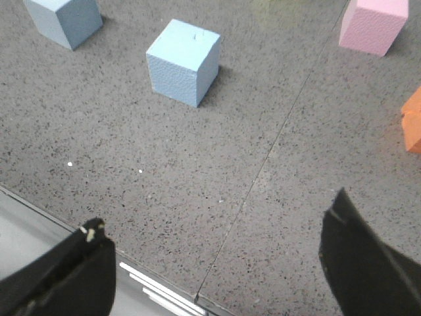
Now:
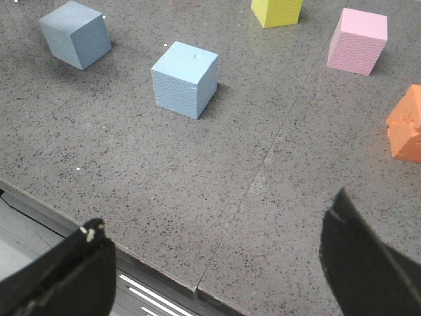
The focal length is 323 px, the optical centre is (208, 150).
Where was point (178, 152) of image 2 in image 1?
[177, 145]
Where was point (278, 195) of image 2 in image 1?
[283, 194]
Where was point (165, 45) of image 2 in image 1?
[162, 20]
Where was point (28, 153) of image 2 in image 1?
[16, 146]
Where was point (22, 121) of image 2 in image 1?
[8, 110]
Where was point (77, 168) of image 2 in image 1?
[69, 164]
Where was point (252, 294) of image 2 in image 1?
[254, 302]
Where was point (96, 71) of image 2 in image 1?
[86, 51]
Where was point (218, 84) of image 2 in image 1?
[219, 67]
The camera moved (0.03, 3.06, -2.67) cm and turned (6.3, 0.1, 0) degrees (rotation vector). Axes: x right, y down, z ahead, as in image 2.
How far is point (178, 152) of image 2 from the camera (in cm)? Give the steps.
In image 1: (177, 145)
Lens distortion: small
Corrected for the turn = (177, 145) rotated by (-6.3, -0.1, 0) degrees = (176, 181)
Disparity in y = 181 - 152 = 29 px
Pixels from centre = 181 - 150 = 31 px
Depth = (focal length * move down - pixels from centre * move ahead) / disparity = (323 * 3.06 - 31 * (-2.67)) / 29 = (988.38 - (-82.77)) / 29 = 1071.15 / 29 = 36.9 cm
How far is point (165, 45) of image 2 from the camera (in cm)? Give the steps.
In image 1: (162, 20)
Lens distortion: small
Corrected for the turn = (162, 20) rotated by (-6.3, -0.1, 0) degrees = (163, 60)
Disparity in y = 60 - 45 = 15 px
Pixels from centre = 60 - 150 = -90 px
Depth = (focal length * move down - pixels from centre * move ahead) / disparity = (323 * 3.06 - (-90) * (-2.67)) / 15 = (988.38 - 240.3) / 15 = 748.08 / 15 = 49.9 cm
